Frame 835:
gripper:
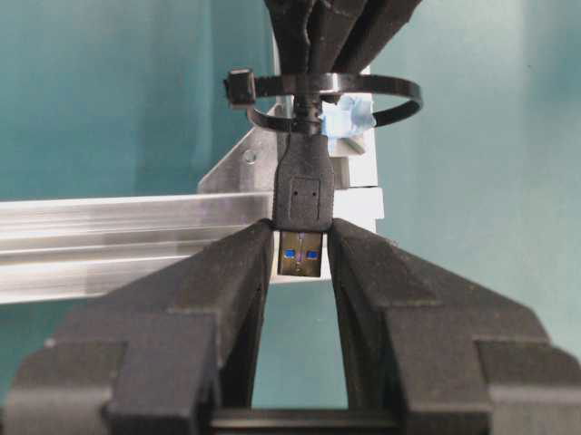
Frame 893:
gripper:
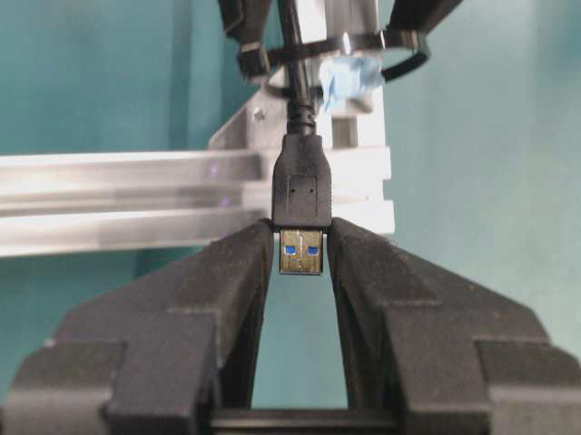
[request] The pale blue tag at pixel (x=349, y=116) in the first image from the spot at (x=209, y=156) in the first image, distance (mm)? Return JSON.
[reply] {"estimate_mm": 55}
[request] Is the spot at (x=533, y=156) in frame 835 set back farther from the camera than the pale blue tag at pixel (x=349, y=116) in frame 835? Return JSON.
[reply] {"estimate": true}
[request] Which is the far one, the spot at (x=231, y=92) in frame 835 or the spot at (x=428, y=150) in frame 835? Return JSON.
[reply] {"estimate": "spot at (x=428, y=150) in frame 835"}
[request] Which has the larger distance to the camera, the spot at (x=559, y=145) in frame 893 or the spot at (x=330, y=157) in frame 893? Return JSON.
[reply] {"estimate": "spot at (x=559, y=145) in frame 893"}
